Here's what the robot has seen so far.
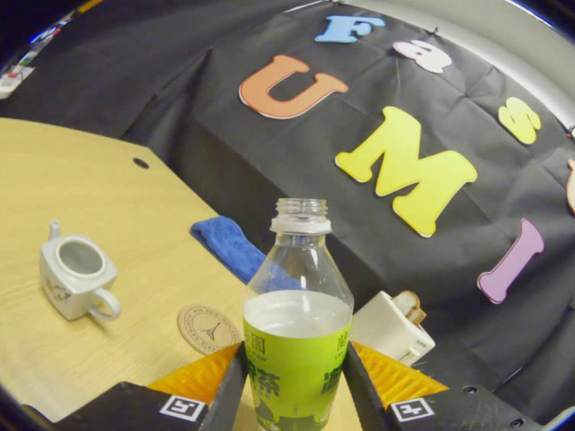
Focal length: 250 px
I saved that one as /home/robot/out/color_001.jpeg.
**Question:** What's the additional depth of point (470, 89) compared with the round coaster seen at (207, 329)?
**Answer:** ~33.9 cm

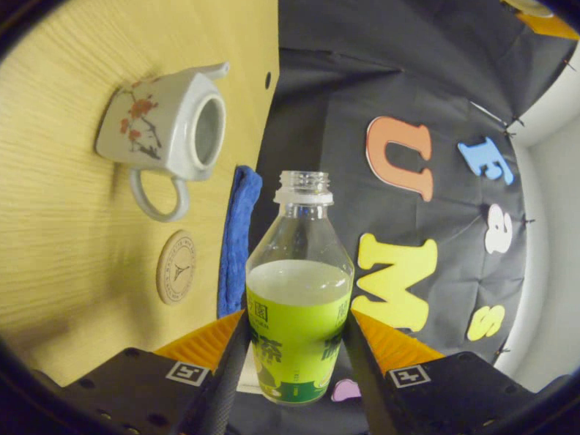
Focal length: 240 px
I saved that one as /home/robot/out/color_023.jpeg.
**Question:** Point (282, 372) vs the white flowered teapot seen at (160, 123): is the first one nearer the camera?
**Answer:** No

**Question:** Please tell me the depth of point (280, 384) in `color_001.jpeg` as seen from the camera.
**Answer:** ~9.5 cm

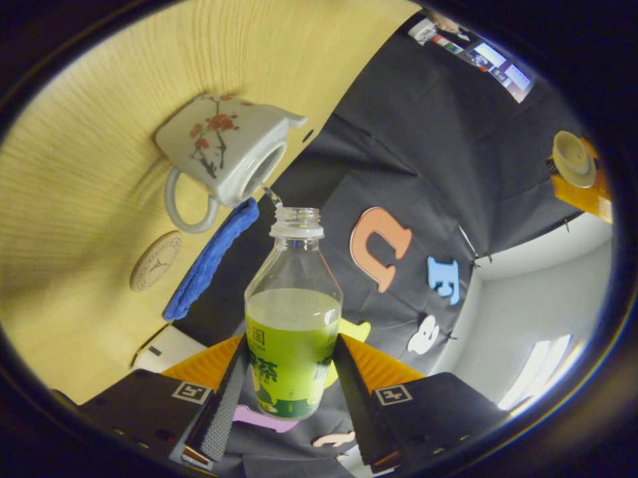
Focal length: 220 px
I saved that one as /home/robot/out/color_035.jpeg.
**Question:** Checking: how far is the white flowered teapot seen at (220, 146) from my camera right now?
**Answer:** ~8.4 cm

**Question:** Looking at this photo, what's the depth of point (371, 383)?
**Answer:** ~7.2 cm

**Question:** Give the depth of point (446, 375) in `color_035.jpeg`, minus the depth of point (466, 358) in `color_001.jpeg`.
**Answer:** -39.1 cm

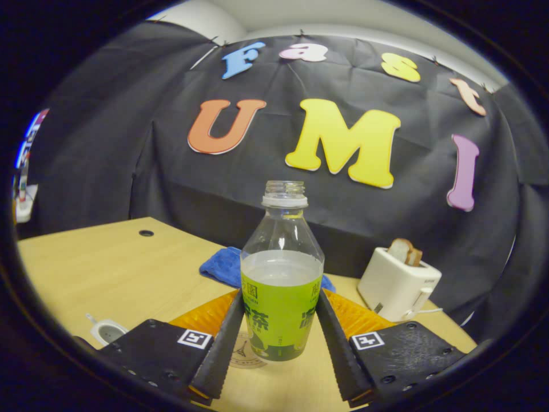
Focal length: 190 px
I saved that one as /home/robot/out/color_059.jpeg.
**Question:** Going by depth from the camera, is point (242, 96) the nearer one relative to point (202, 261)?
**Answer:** No

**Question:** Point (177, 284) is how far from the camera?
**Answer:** ~32.9 cm

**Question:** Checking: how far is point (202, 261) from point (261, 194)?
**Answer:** ~30.8 cm

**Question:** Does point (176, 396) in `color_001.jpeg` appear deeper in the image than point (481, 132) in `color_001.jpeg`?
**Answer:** No

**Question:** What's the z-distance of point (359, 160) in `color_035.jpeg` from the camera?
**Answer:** ~93.6 cm

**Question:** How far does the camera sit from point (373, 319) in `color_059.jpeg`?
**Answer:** ~7.5 cm

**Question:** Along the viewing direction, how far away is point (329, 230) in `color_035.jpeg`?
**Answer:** ~78.9 cm

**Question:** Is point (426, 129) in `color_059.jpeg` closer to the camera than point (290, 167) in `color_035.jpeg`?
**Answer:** Yes

